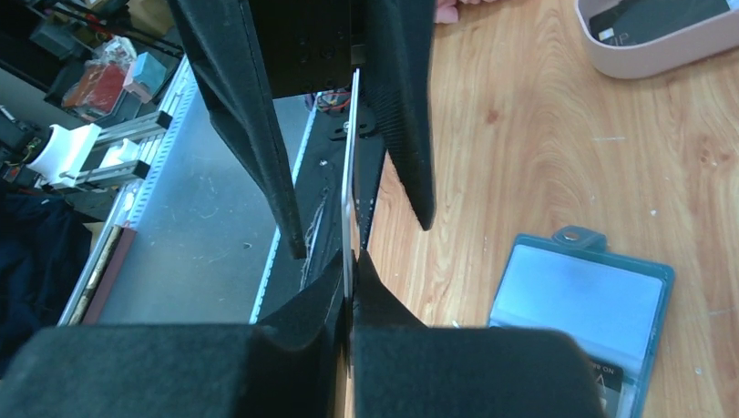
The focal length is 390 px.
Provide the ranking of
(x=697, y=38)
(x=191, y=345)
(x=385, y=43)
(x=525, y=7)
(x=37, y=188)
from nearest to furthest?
(x=191, y=345) < (x=385, y=43) < (x=697, y=38) < (x=525, y=7) < (x=37, y=188)

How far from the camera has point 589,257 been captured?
0.909ft

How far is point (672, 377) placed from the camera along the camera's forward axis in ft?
0.773

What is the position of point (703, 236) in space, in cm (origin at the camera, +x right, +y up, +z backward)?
(22.0, -1.8, -25.6)

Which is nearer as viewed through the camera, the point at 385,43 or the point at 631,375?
the point at 385,43

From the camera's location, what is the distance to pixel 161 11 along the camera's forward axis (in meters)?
3.214

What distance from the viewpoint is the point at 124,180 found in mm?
727

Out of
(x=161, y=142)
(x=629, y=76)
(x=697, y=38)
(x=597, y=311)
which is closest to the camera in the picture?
(x=597, y=311)

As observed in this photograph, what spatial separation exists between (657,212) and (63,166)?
102.2 cm

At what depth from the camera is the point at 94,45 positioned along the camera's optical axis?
3801 millimetres

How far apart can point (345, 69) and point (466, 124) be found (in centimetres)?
25.5

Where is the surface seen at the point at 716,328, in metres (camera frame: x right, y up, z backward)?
(0.209, -0.072, -0.235)

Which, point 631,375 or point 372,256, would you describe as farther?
point 372,256

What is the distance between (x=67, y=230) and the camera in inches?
34.61

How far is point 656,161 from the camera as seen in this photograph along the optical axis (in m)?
0.290

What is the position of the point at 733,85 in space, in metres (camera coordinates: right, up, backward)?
(0.267, 0.091, -0.284)

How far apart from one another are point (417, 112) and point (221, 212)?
479 mm

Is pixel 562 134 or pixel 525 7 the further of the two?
pixel 525 7

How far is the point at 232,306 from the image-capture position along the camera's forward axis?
453 millimetres

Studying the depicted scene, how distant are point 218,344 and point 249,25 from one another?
0.318ft

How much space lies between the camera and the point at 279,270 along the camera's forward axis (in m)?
0.439

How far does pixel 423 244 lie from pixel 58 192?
0.928 m

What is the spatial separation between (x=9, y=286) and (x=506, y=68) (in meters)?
1.007
